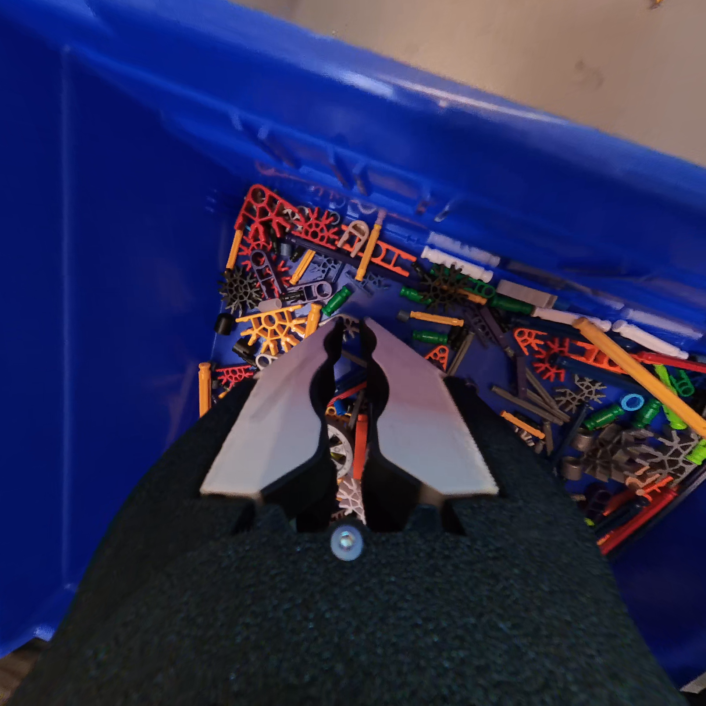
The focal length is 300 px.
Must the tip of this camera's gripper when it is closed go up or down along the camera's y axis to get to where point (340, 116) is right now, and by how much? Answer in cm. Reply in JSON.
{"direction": "up", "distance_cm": 2.6}

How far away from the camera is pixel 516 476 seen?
0.066 m

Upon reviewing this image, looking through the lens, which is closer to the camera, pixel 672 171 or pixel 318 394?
pixel 672 171

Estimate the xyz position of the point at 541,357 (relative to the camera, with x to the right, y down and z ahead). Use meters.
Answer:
(0.092, 0.002, 0.144)

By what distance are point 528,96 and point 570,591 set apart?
6.38 inches

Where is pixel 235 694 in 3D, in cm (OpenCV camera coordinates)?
(-1.5, 4.2, 3.7)

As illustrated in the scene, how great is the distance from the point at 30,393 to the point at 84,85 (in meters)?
0.085

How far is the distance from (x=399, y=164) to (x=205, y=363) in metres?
0.146

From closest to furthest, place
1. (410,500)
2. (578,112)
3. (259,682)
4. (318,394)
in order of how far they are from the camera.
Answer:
(259,682), (410,500), (318,394), (578,112)

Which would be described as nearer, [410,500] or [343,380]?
[410,500]

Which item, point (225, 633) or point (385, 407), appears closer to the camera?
point (225, 633)

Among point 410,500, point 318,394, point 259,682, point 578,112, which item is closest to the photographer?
point 259,682

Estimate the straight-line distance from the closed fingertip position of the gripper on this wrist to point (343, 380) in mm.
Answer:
34

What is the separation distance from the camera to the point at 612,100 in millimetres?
116

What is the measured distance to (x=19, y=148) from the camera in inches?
2.64

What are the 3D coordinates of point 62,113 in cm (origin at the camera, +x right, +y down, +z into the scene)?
(-7.0, -5.8, 7.1)

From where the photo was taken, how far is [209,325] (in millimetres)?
159

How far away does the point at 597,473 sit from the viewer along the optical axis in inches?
5.88

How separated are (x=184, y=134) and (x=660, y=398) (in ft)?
0.727

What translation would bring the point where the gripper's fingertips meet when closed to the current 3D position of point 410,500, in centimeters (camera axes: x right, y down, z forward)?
(1.3, 4.9, -8.4)

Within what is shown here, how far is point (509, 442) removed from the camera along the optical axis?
0.241 feet

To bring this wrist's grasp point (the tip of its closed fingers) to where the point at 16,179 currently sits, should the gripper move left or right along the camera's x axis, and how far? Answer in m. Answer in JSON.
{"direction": "left", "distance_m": 0.078}

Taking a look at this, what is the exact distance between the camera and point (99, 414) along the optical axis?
11.5 centimetres

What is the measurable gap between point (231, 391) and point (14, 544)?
0.097m

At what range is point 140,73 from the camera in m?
0.065

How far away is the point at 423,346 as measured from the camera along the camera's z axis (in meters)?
0.154

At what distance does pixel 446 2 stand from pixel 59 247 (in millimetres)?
160
